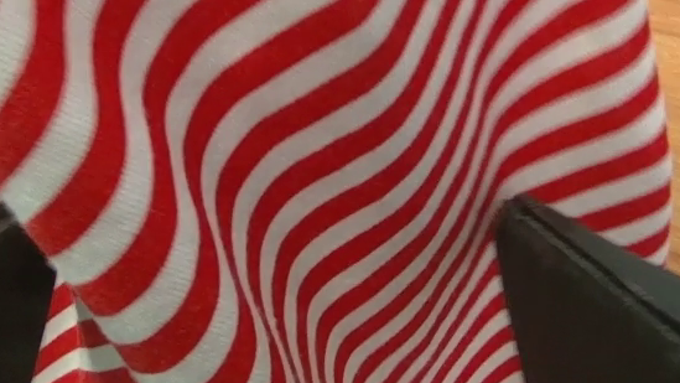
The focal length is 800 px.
[request] how far pixel (633, 345) from pixel (146, 277)
(in meters) Just the number.
[reply] 0.058
[request] What's the distance to pixel (557, 237) from the camera position (meters)? Just the number.
[reply] 0.121
[request] Would pixel (633, 345) be farther from the viewpoint than pixel (299, 208)? True or false?
[reply] false
[request] What's the camera's distance to pixel (393, 15) (meters)? Just the number.
[reply] 0.112
[request] For this image, determine the depth of pixel (146, 277). (in meters) Just the number.
[reply] 0.102
